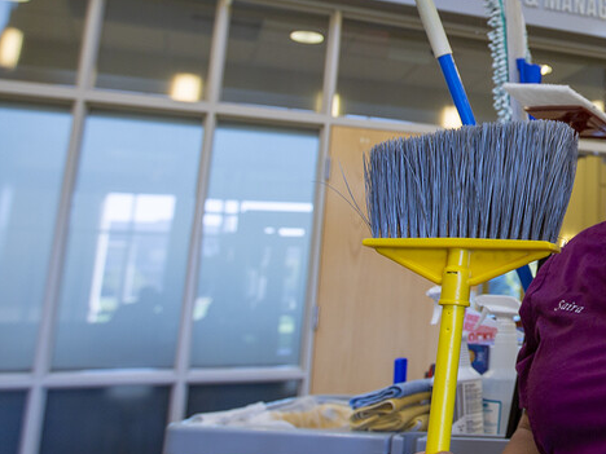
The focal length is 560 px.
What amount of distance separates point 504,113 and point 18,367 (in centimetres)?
263

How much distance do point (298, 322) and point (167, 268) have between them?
712 millimetres

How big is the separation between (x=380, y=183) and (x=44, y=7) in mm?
3027

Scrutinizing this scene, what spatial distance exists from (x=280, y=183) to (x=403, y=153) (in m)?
2.42

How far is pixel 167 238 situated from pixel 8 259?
705mm

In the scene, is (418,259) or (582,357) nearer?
(582,357)

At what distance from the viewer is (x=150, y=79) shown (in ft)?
10.7

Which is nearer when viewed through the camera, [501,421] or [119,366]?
[501,421]

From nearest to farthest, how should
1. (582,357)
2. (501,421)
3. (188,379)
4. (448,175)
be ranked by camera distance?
(582,357), (448,175), (501,421), (188,379)

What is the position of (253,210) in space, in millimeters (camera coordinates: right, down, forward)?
(-227, -75, 3171)

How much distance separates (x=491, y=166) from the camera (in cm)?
73

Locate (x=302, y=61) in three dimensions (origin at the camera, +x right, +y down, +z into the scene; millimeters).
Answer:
(41, -911, 3353)

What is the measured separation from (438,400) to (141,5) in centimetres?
318

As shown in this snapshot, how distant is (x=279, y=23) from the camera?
3390 millimetres

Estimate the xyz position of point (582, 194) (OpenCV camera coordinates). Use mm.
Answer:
(1761, -212, 3305)

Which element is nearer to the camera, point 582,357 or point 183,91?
point 582,357

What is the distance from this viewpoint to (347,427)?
1252mm

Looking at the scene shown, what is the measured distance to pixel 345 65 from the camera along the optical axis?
11.1ft

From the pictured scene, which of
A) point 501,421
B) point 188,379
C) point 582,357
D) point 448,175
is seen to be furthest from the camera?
point 188,379

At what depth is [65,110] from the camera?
3.20 m

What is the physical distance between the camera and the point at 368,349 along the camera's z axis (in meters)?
3.03

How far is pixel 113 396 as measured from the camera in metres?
2.94

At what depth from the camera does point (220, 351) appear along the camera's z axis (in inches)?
119
